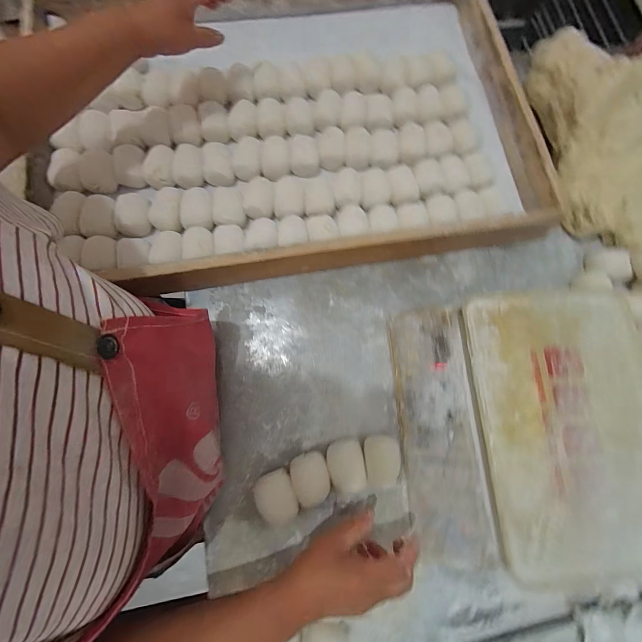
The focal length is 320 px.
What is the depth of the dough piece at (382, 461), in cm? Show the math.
Edges: (382, 434), (382, 488)
Physical size ≈ 7.4 cm
Apparent size = 488 - 434 = 54 px
Depth = focal length · physical size / apparent size = 320 · 7.4 / 54 = 43.9 cm
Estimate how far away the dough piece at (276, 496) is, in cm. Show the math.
Edges: (266, 473), (283, 523)
Physical size ≈ 7.1 cm
Apparent size = √((283 - 266)² + (523 - 473)²) = 53 px
Depth = focal length · physical size / apparent size = 320 · 7.1 / 53 = 42.9 cm
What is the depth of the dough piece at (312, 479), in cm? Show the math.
Edges: (303, 453), (317, 505)
Physical size ≈ 7.3 cm
Apparent size = √((317 - 303)² + (505 - 453)²) = 54 px
Depth = focal length · physical size / apparent size = 320 · 7.3 / 54 = 43.3 cm
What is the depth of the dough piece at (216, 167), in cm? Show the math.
Edges: (218, 142), (218, 187)
Physical size ≈ 7.3 cm
Apparent size = 187 - 142 = 45 px
Depth = focal length · physical size / apparent size = 320 · 7.3 / 45 = 51.9 cm
